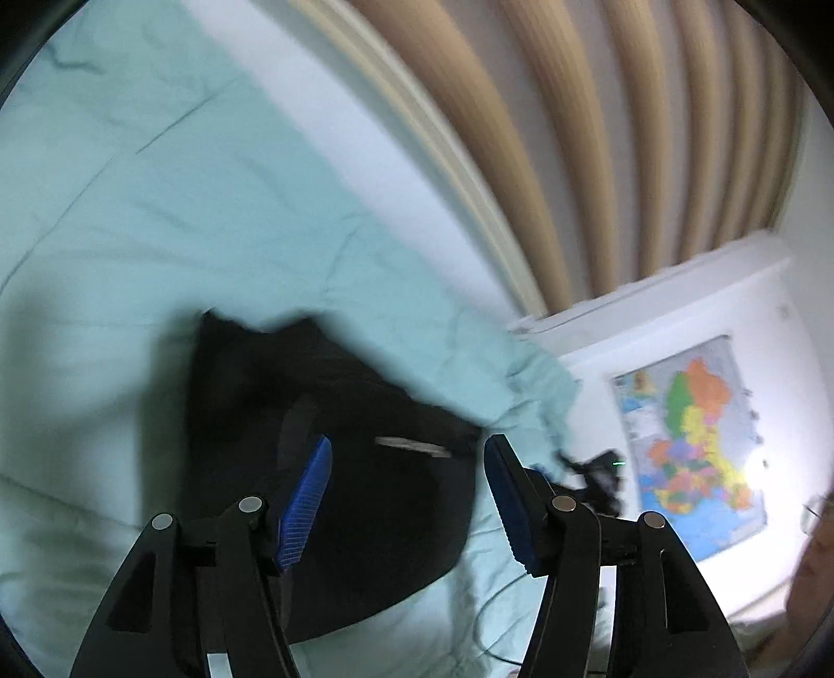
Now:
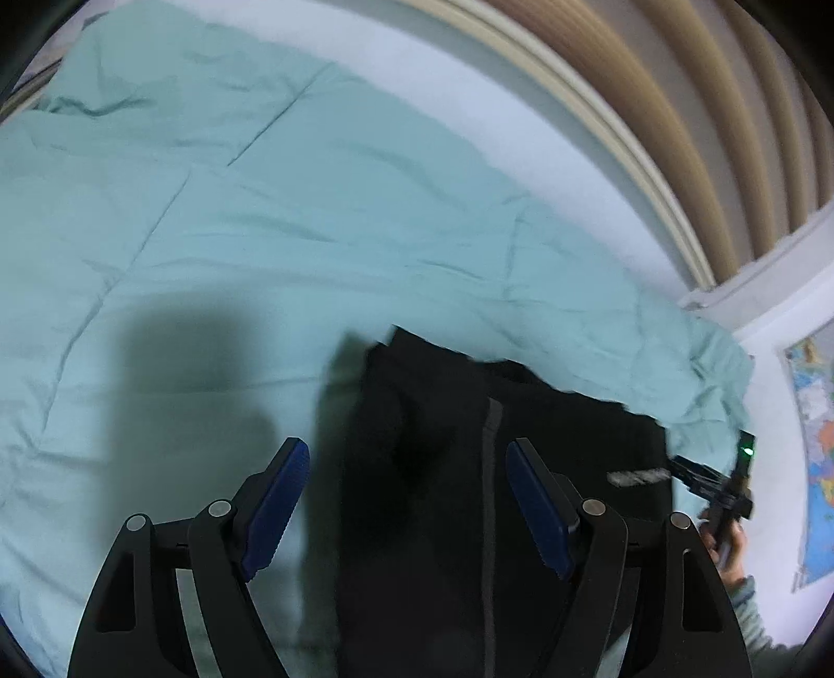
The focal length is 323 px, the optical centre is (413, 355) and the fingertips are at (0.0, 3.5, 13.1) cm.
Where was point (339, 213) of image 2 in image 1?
[205, 209]
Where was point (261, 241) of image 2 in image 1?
[148, 223]
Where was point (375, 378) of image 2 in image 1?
[209, 350]
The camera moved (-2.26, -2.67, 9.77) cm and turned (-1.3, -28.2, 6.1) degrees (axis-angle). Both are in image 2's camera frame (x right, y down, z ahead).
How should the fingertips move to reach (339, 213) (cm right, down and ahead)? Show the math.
In image 1: (205, 209)
Lens distortion: too large to triangulate
Depth ~ 26.3 cm
Right of the camera ~ -6.7 cm
Down from the camera ~ -12.7 cm
Offset = (right, down, depth) - fingertips = (-6.7, -12.7, 26.3) - (0.0, 3.5, 13.1) = (-6.7, -16.2, 13.2) cm
Between the fingers? no
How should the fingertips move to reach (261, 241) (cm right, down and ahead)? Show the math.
In image 1: (148, 223)
Lens distortion: too large to triangulate
Depth ~ 21.2 cm
Right of the camera ~ -11.4 cm
Down from the camera ~ -8.6 cm
Offset = (right, down, depth) - fingertips = (-11.4, -8.6, 21.2) - (0.0, 3.5, 13.1) = (-11.4, -12.1, 8.1) cm
Between the fingers? no
